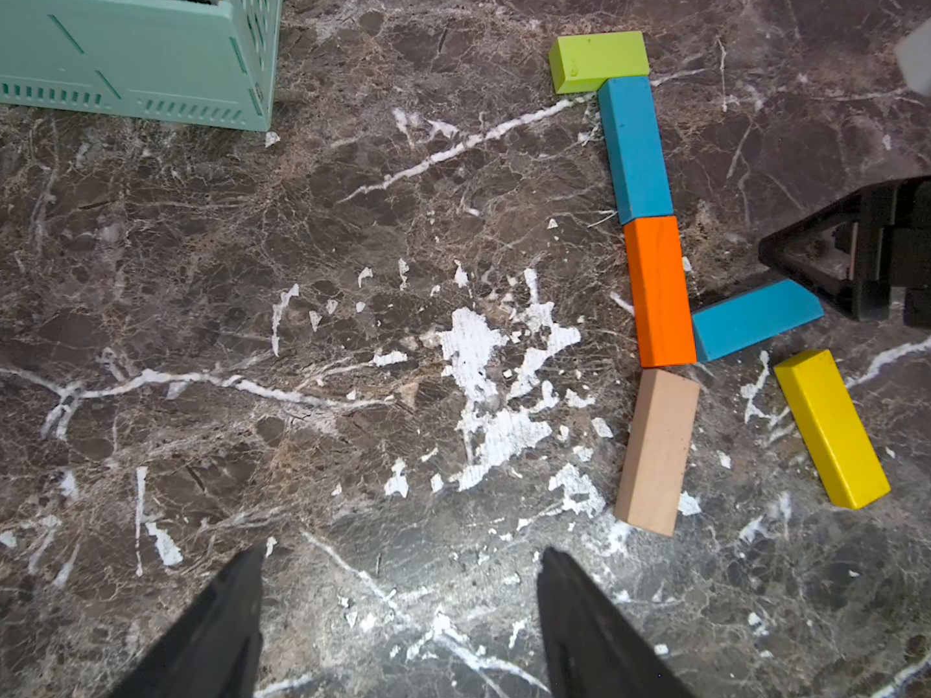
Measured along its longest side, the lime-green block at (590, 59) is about 6 centimetres.
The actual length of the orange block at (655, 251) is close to 9 centimetres.
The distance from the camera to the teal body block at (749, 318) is 28 centimetres.
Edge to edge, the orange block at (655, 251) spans 3 centimetres.
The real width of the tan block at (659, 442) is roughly 3 centimetres.
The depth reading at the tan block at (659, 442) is 26 centimetres.
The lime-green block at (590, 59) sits 29 centimetres from the camera.
